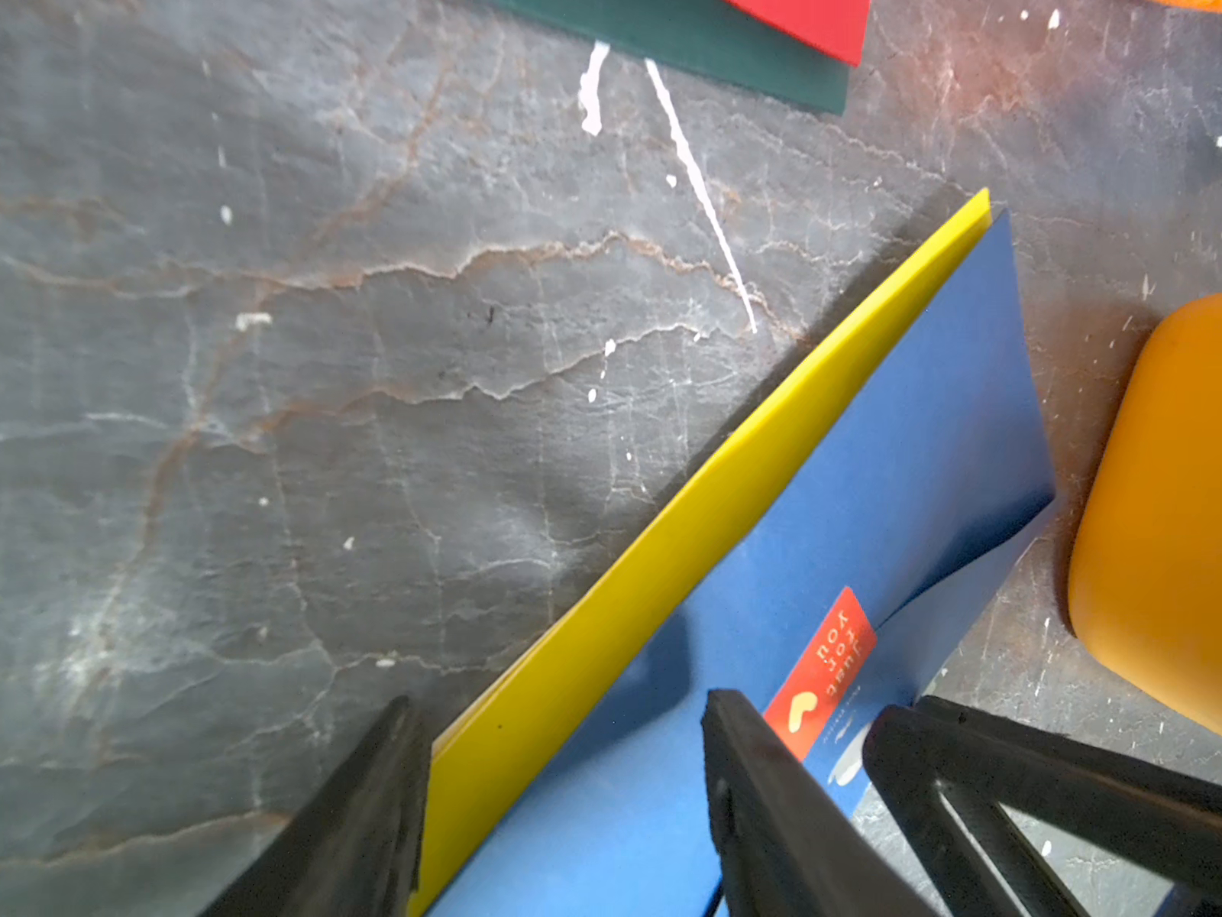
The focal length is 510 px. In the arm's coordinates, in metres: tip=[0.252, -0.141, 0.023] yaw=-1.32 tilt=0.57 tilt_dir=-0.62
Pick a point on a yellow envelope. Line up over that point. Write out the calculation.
Yellow envelope: pixel (512, 730)
Spot straight below the gripper: (541, 697)
Offset right in the picture ~ -0.006 m
Offset up in the picture ~ -0.004 m
Picture right, in the arm's axes = (cos(yaw), sin(yaw)) = (cos(-1.32), sin(-1.32)) = (0.248, -0.969)
Picture up, in the arm's axes = (-sin(yaw), cos(yaw)) = (0.969, 0.248)
Move = offset right * picture right + offset up * picture up = -0.006 * (0.248, -0.969) + (-0.004) * (0.969, 0.248) = (-0.005, 0.005) m
New position = tip + move = (0.252, -0.141) + (-0.005, 0.005) = (0.247, -0.136) m
Length of the move = sqrt((-0.005)**2 + 0.005**2) = 0.007 m
Lined up to begin with (within 0.02 m)? 0.007 < 0.02, so yes
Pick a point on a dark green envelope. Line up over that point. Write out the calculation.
Dark green envelope: pixel (700, 36)
Spot straight below the gripper: (541, 697)
Offset right in the picture ~ 0.035 m
Offset up in the picture ~ 0.126 m
Picture right, in the arm's axes = (cos(yaw), sin(yaw)) = (cos(-1.32), sin(-1.32)) = (0.248, -0.969)
Picture up, in the arm's axes = (-sin(yaw), cos(yaw)) = (0.969, 0.248)
Move = offset right * picture right + offset up * picture up = 0.035 * (0.248, -0.969) + 0.126 * (0.969, 0.248) = (0.131, -0.003) m
New position = tip + move = (0.252, -0.141) + (0.131, -0.003) = (0.383, -0.144) m
Length of the move = sqrt(0.131**2 + (-0.003)**2) = 0.131 m
Lined up to begin with (within 0.02 m)? 0.131 >= 0.02, so no
